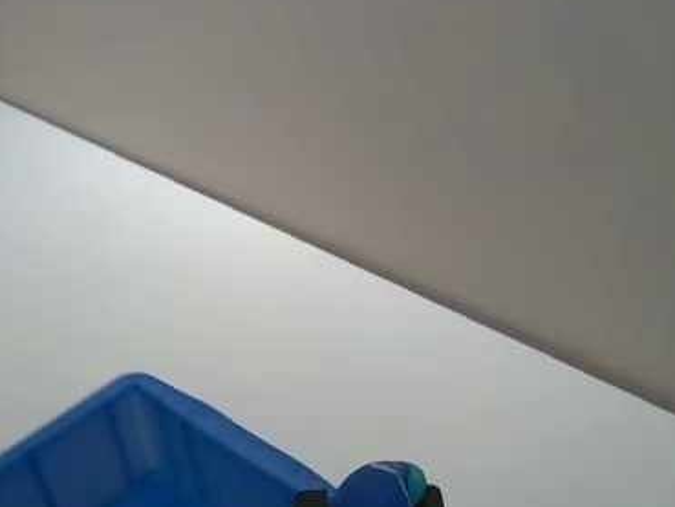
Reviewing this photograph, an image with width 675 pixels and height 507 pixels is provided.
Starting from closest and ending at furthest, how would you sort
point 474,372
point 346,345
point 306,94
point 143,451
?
point 143,451 → point 474,372 → point 346,345 → point 306,94

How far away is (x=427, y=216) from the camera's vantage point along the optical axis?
542 millimetres

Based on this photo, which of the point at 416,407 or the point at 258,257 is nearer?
the point at 416,407

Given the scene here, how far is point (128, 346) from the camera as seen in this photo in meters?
0.52

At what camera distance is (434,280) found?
561 millimetres

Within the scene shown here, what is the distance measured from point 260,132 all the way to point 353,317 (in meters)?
0.19

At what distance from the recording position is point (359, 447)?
17.13 inches

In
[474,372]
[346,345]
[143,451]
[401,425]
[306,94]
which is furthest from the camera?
[306,94]

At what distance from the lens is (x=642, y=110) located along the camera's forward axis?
1.339 ft

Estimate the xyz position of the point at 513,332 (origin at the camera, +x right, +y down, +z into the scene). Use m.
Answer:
(0.130, 0.059, 0.529)

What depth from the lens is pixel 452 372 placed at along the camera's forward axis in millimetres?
481

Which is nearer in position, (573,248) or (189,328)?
(573,248)

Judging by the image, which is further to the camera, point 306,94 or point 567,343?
point 306,94

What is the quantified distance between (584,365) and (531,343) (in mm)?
41

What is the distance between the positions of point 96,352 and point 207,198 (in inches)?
8.36

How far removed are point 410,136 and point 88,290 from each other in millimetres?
280

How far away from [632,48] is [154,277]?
15.10 inches

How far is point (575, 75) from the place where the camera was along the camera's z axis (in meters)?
0.43

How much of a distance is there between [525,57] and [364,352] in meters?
0.22

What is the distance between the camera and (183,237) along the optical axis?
0.63 meters

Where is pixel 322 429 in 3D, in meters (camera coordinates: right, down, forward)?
(-0.009, 0.111, 0.448)

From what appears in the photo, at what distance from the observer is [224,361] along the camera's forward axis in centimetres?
50.4

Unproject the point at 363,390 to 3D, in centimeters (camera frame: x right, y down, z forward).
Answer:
(1.7, 9.2, 47.3)
